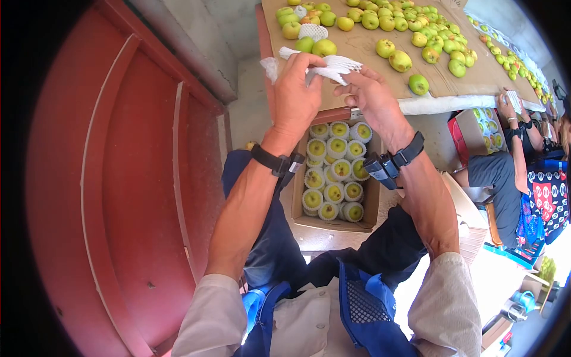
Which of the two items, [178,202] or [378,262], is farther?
[178,202]

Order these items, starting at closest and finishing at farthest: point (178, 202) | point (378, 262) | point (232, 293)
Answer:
point (232, 293) < point (378, 262) < point (178, 202)

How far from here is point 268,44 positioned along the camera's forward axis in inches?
18.46

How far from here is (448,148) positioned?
2.499ft

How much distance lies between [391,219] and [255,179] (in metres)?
0.312

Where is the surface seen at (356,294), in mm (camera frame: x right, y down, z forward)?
(92, 191, 265)

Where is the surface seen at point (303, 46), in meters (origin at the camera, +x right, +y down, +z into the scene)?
(0.002, -0.383, 0.401)

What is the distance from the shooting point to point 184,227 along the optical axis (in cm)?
42.7

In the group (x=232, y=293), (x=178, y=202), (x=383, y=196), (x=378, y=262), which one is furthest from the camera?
(x=383, y=196)

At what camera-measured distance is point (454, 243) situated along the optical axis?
234 millimetres

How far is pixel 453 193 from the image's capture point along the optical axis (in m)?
0.544

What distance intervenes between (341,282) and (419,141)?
28.4cm

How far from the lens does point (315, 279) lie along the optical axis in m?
0.423

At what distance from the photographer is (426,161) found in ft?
0.826

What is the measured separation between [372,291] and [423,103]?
1.562 ft

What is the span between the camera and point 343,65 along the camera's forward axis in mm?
251

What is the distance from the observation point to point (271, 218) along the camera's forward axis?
0.357 metres

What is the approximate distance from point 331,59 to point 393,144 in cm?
18.2

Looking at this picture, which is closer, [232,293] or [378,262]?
[232,293]

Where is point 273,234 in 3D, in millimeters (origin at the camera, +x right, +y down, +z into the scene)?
(-61, 104, 370)

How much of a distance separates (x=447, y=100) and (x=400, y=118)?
352 millimetres

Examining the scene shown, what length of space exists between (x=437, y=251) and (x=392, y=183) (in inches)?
6.15

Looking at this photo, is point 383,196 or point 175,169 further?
point 383,196
